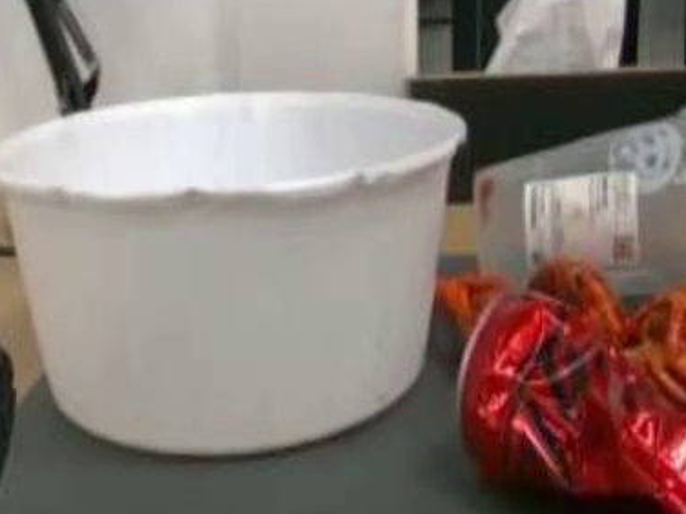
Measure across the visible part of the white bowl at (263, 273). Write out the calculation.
Physical size ≈ 18.0 cm
Opposite edges: (20, 273), (435, 273)
Apparent size = 435 − 20 = 415 px
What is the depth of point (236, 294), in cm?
33.9
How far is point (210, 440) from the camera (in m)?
0.361
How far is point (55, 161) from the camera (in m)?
0.474
